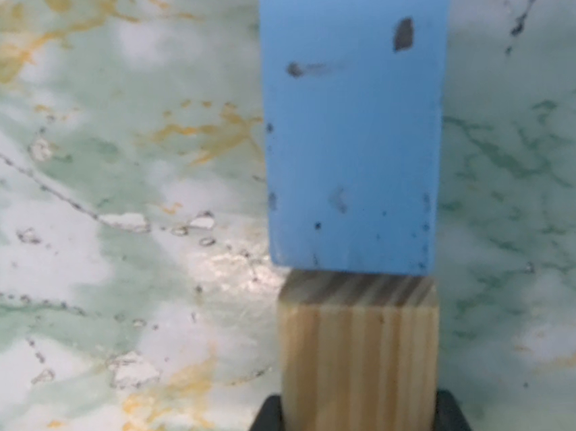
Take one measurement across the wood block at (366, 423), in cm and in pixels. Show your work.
Physical size: about 2.7 cm
Edge pixels: (284, 421), (432, 426)
Size in the image = sqrt((432 - 284)^2 + (426 - 421)^2) = 148 px
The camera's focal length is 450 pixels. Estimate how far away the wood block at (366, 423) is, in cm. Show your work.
Distance from the camera = focal length * physical size / size in the image = 450 * 2.7 / 148 = 8.2 cm
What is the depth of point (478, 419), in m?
0.10
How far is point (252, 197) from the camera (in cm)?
9.3
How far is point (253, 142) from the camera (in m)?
0.09
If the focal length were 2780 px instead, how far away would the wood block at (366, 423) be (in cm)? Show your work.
Distance from the camera = focal length * physical size / size in the image = 2780 * 2.7 / 148 = 50.7 cm
